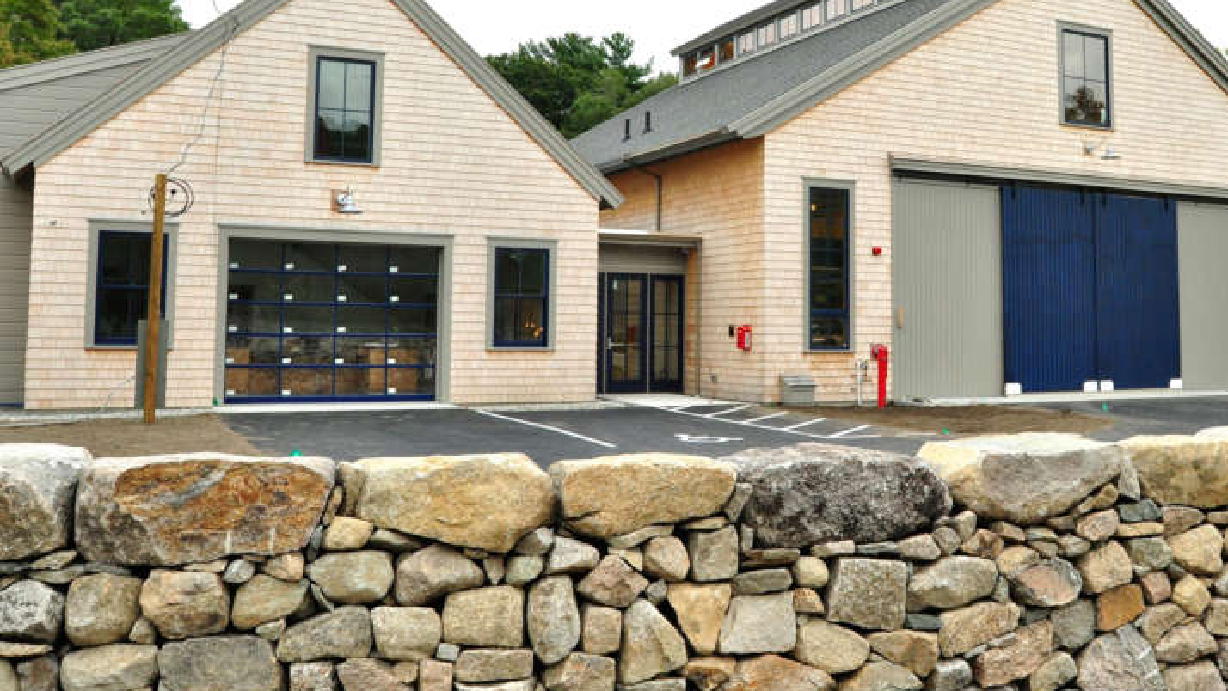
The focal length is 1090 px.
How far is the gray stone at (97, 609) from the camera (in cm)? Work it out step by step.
Edge pixels: (64, 609), (138, 609)
Real size ≈ 24.6 cm
Size in the image = 138 − 64 = 74 px
Depth = focal length × real size / size in the image = 1090 × 24.6 / 74 = 362.4 cm
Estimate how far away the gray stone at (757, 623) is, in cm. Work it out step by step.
Edge pixels: (722, 625), (796, 625)
Real size ≈ 29.5 cm
Size in the image = 796 − 722 = 74 px
Depth = focal length × real size / size in the image = 1090 × 29.5 / 74 = 434.5 cm
